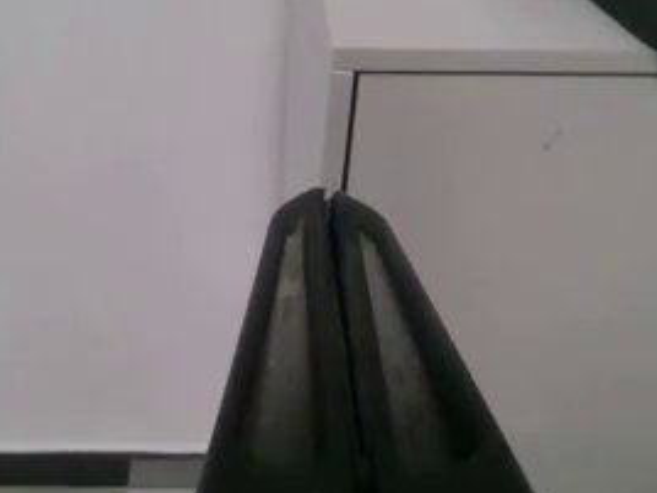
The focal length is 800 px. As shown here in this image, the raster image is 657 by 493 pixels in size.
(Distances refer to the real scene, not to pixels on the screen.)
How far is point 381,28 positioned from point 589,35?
76 millimetres

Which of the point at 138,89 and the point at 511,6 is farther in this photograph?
the point at 138,89

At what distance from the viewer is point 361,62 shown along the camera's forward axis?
0.279 metres

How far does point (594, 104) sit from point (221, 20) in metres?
0.311

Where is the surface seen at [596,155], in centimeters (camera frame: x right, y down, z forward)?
(10.3, -3.5, 32.0)

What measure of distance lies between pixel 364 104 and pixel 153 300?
1.522 ft

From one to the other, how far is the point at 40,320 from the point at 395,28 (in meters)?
0.539

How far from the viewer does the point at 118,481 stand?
0.879m

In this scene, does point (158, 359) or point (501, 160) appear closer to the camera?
point (501, 160)

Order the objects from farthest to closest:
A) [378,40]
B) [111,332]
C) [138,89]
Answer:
[111,332] > [138,89] > [378,40]

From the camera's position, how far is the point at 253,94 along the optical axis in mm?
581

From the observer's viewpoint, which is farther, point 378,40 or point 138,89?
point 138,89

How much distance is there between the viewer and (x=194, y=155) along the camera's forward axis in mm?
610

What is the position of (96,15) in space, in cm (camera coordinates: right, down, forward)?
(-16.0, -15.9, 53.7)

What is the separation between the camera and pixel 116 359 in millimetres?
756

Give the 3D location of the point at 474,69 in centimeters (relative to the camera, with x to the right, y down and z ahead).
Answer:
(5.0, -6.2, 28.7)

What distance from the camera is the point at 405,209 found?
325 millimetres

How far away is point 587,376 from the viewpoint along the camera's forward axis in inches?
16.45

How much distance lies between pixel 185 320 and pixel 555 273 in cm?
43.7

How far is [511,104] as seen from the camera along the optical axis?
299 millimetres

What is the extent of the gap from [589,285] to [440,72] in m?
0.138

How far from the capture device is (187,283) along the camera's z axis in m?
0.697

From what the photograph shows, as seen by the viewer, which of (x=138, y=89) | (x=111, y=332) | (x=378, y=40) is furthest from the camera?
(x=111, y=332)
